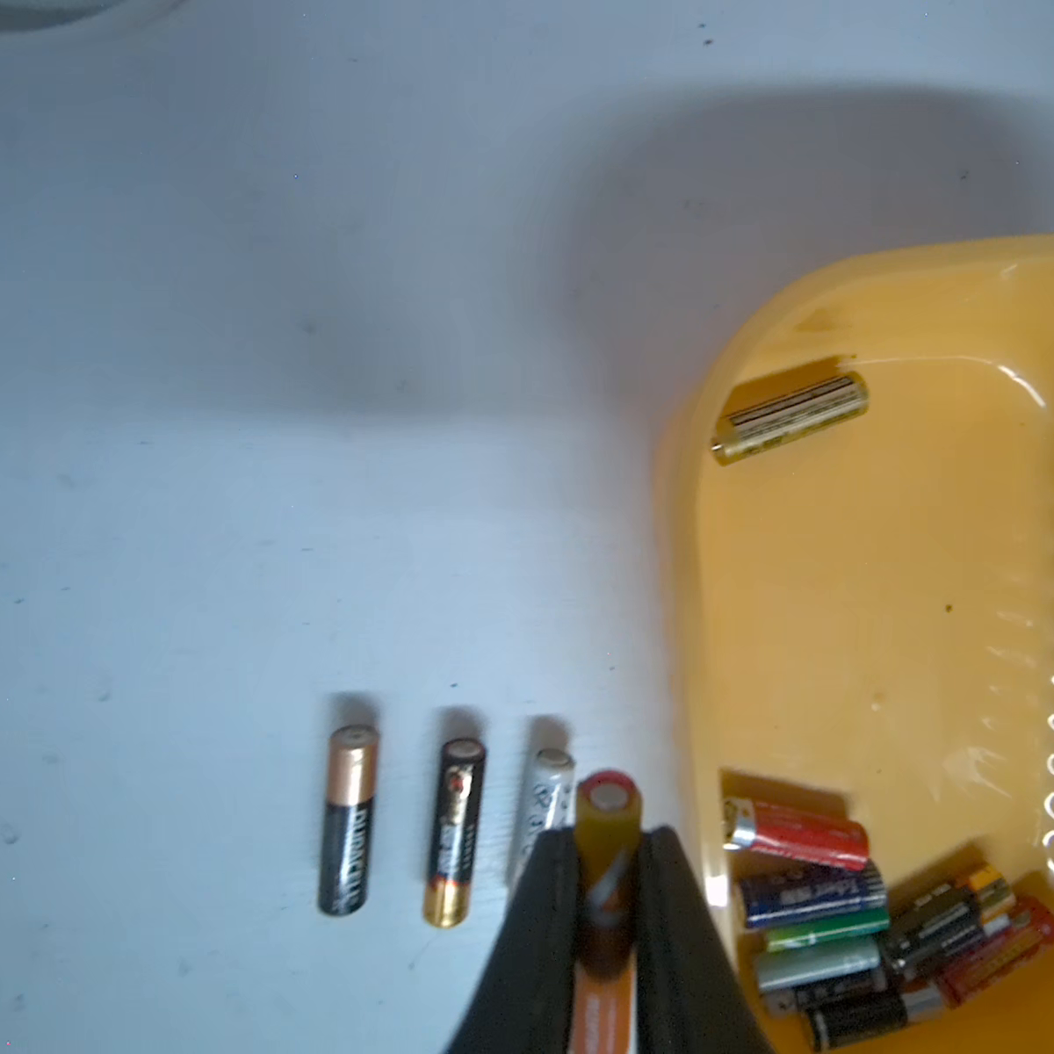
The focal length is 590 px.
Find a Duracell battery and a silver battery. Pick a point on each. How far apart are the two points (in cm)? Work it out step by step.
Duracell battery: at (351, 766), depth ≈ 16.6 cm
Silver battery: at (551, 774), depth ≈ 17.5 cm
Gap in the image plane ≈ 5.5 cm
Depth gap = 17.5 − 16.6 = 0.9 cm
Distance = √(gap in the image plane² + depth gap²) = √(5.5² + 0.9²) = 5.6 cm
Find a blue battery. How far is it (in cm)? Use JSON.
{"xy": [814, 891], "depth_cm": 19.2}
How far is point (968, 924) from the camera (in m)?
0.201
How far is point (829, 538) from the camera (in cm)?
19.2
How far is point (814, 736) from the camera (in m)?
0.199
